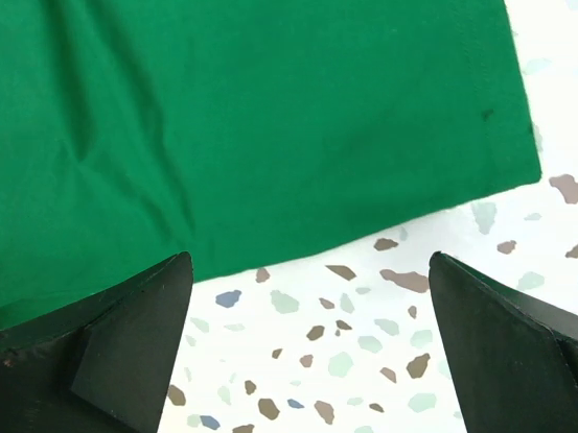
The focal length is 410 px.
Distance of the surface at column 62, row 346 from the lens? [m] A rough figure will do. Maybe 0.08m.
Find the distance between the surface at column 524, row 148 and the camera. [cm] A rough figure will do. Estimated at 20cm.
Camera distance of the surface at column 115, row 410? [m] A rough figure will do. Somewhere near 0.09m.
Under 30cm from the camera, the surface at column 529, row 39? Yes
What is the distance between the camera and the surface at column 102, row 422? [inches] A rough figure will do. Its depth is about 4in.
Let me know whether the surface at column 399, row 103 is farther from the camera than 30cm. No
